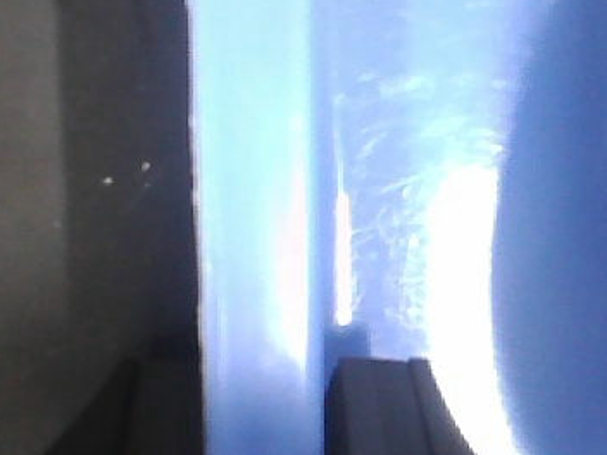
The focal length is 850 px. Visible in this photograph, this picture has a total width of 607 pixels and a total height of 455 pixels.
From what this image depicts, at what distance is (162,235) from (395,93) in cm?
4.1

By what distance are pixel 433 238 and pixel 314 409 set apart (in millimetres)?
44

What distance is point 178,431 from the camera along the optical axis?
93mm

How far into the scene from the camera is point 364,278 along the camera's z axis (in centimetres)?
13.0

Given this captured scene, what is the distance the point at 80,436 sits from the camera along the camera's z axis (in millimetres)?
88

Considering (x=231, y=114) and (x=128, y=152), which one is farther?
(x=128, y=152)

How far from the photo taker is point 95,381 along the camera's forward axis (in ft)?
0.393

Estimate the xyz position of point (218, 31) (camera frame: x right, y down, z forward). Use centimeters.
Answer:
(-0.9, -2.1, 9.1)

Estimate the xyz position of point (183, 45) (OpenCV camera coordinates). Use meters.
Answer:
(-0.017, -0.026, 0.119)

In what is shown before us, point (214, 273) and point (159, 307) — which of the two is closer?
point (214, 273)

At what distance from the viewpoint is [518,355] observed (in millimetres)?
136

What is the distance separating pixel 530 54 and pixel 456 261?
0.110 ft

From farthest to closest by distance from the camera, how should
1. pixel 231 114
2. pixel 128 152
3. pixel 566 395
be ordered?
pixel 566 395, pixel 128 152, pixel 231 114

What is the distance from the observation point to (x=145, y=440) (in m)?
0.091

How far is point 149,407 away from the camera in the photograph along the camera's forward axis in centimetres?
9.5

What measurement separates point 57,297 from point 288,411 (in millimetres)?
42

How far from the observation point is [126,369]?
0.104m

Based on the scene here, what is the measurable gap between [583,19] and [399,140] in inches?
1.33

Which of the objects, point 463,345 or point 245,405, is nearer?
point 245,405

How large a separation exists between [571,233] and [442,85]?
0.103ft

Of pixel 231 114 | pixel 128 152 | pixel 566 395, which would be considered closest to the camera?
pixel 231 114

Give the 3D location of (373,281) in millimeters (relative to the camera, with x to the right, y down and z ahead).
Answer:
(11, 8, 130)

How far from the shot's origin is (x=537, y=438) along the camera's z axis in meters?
0.137
